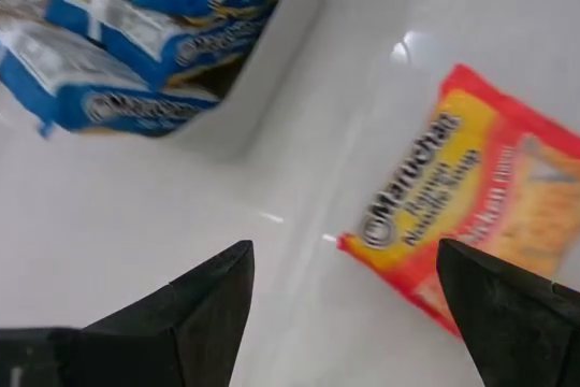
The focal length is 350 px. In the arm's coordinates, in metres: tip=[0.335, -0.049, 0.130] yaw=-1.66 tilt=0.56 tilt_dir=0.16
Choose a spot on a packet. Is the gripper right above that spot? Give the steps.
Packet: at (502, 183)
Going straight down, the gripper lands at: (357, 260)
Gap right in the picture ≈ 0.084 m
Gap up in the picture ≈ 0.044 m
Picture right, in the arm's axes = (cos(yaw), sin(yaw)) = (cos(-1.66), sin(-1.66)) = (-0.089, -0.996)
Picture up, in the arm's axes = (-sin(yaw), cos(yaw)) = (0.996, -0.089)
Move = gap right × picture right + gap up × picture up = 0.084 × (-0.089, -0.996) + 0.044 × (0.996, -0.089) = (0.036, -0.088) m
Goal = tip + move = (0.335, -0.049) + (0.036, -0.088) = (0.371, -0.137) m
Distance to move = √(0.036² + (-0.088)²) = 0.095 m
Lined up (within 0.02 m)? 0.095 ≥ 0.02, so no
